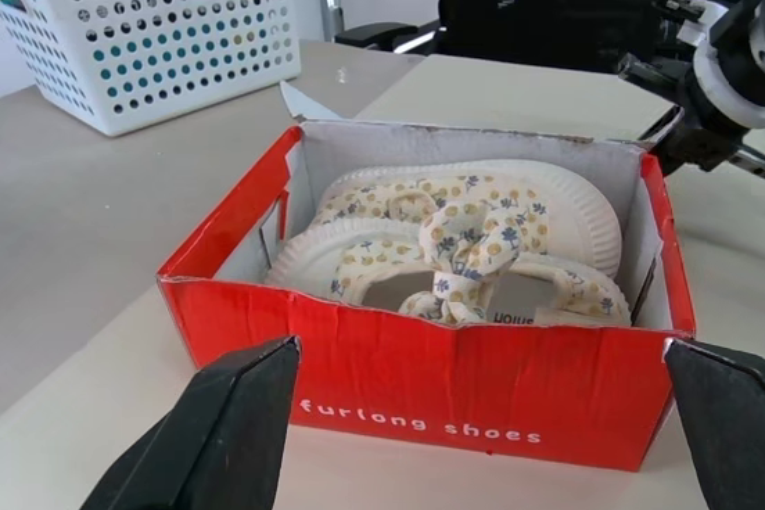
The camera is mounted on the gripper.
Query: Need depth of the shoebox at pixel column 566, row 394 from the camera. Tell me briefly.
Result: From the lens, the shoebox at pixel column 566, row 394 is about 20 centimeters away.
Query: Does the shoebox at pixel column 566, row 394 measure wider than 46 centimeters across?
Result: nope
